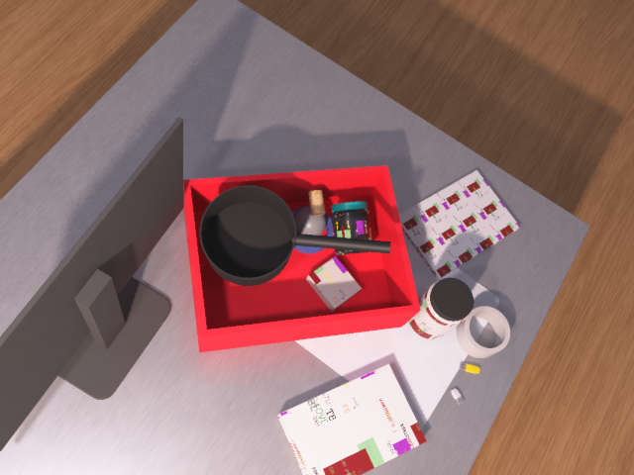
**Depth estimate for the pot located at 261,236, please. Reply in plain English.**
1.30m from the camera.

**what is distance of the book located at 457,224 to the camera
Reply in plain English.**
Roughly 1.47m from the viewpoint.

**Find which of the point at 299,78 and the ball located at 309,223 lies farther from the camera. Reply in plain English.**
The point at 299,78, it's more distant.

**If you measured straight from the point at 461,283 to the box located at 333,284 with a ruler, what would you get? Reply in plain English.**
Around 0.25m, point to point.

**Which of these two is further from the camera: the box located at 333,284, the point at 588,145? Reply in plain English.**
That would be the point at 588,145.

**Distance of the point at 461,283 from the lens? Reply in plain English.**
Approximately 1.27m.

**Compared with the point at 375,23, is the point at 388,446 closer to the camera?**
yep

